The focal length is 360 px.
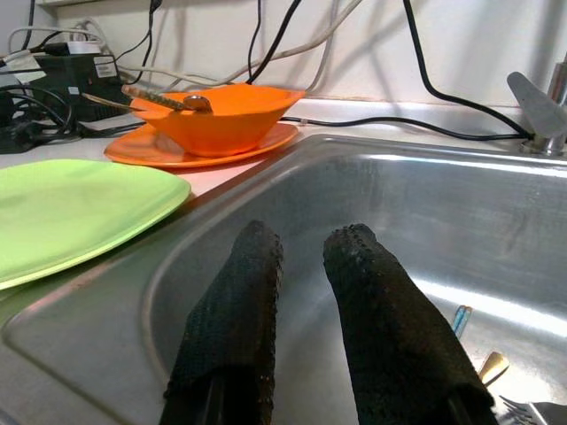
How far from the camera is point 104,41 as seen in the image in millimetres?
686

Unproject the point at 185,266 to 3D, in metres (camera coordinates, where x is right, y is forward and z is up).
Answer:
(-0.065, 0.236, -0.040)

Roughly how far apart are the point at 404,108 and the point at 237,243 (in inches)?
17.68

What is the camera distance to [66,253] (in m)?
0.208

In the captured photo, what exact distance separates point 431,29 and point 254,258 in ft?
1.511

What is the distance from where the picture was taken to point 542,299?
36.9 cm

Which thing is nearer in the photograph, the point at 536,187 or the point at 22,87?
the point at 536,187

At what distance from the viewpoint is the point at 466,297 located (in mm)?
402

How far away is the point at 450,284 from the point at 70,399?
0.391 m

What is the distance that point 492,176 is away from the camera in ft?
1.179

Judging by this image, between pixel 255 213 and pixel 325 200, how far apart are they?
0.111m

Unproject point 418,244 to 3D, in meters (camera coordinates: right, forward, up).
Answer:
(0.162, 0.415, -0.045)

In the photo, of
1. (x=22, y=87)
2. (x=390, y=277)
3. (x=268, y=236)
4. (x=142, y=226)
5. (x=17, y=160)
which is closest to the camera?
(x=390, y=277)

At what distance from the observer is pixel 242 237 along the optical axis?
0.306 feet

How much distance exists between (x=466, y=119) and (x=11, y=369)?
1.580 ft

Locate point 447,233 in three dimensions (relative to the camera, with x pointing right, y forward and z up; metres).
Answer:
(0.187, 0.396, -0.030)

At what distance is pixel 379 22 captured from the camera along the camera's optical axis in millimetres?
456

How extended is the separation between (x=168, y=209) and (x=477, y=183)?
310mm

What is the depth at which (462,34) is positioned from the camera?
0.417 m

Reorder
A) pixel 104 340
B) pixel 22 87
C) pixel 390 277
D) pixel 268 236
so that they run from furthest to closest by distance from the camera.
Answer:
1. pixel 22 87
2. pixel 104 340
3. pixel 268 236
4. pixel 390 277

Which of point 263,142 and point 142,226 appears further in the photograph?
point 263,142

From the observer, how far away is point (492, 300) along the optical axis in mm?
391

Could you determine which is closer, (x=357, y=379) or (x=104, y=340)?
(x=357, y=379)
